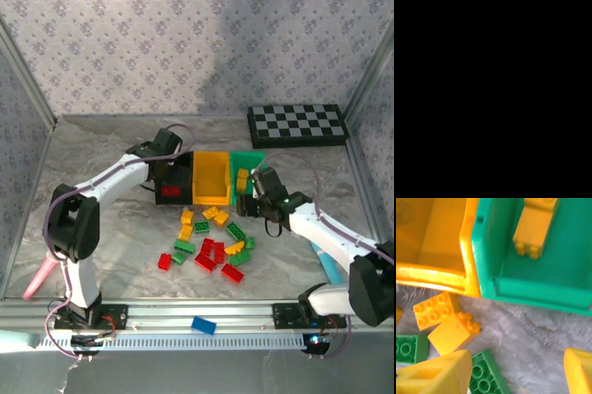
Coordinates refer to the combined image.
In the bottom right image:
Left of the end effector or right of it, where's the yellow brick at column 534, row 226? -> right
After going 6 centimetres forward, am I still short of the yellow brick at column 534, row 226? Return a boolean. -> true
